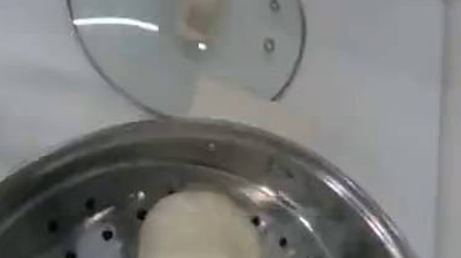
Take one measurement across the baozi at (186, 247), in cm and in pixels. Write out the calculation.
Real span ≈ 7.2 cm
Edge pixels: (138, 247), (260, 247)
Span in the image = 260 − 138 = 122 px
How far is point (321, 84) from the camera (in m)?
0.512
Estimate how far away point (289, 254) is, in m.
0.285
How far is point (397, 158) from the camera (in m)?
0.521
